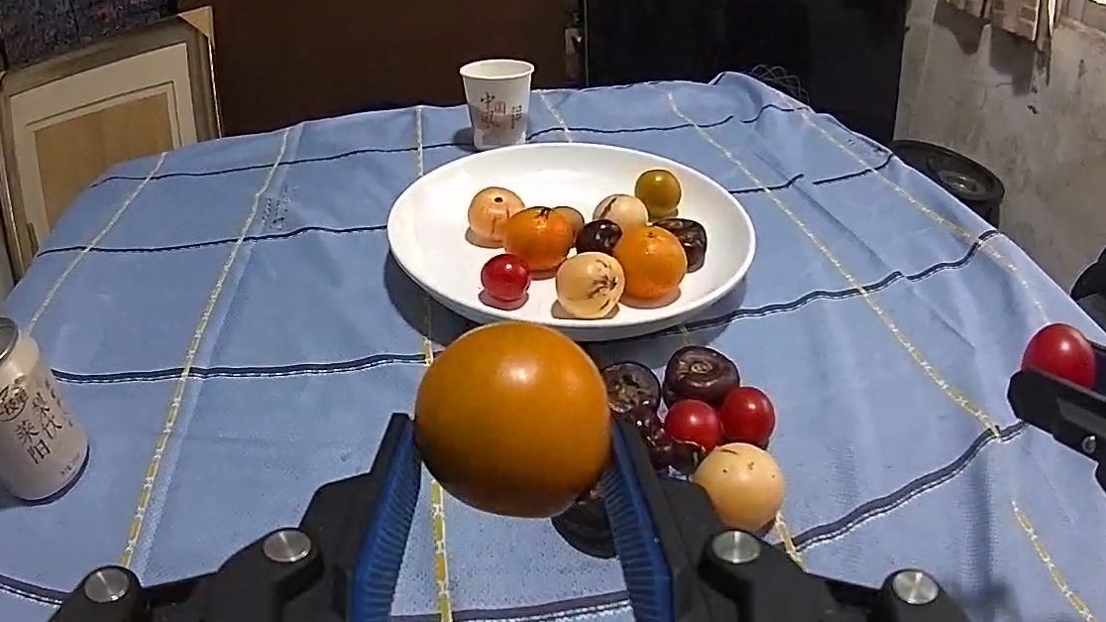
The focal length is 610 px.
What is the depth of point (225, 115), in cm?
126.2
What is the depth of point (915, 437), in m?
0.279
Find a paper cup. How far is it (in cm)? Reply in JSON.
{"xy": [493, 82], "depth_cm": 55.6}
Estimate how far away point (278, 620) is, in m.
0.064
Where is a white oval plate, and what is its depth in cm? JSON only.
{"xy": [426, 225], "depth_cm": 44.1}
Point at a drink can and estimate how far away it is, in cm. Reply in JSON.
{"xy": [8, 405], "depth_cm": 22.3}
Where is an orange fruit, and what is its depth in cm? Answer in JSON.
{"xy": [514, 414], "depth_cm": 10.1}
